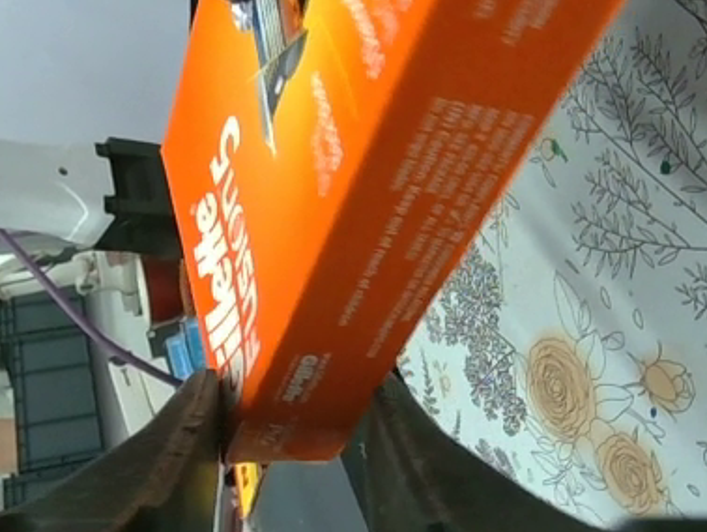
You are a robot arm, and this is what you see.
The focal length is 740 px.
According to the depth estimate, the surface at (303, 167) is 11.1cm from the camera.
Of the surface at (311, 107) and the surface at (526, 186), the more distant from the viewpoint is the surface at (526, 186).
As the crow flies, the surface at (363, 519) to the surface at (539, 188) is 31.7cm.
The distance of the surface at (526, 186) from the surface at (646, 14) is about 7.9cm.
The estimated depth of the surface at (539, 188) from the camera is 27.6cm.
